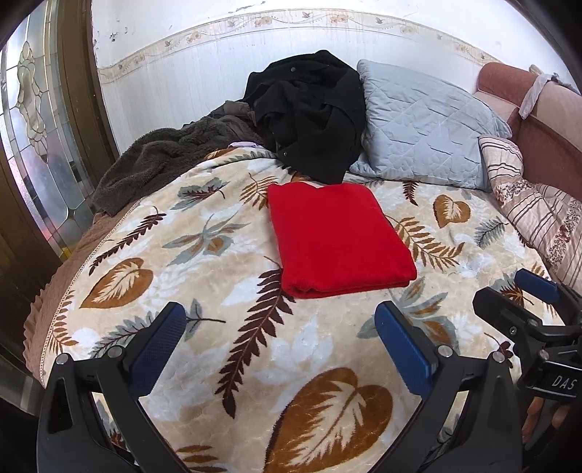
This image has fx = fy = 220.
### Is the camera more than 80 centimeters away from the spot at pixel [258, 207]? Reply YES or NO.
NO.

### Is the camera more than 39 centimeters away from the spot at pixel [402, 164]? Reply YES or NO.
YES.

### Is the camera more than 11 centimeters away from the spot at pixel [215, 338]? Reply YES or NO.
YES.

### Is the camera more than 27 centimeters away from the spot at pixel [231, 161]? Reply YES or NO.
YES.

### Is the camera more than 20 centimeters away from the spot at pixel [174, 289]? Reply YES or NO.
YES.

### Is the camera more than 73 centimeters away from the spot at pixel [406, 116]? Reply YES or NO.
NO.

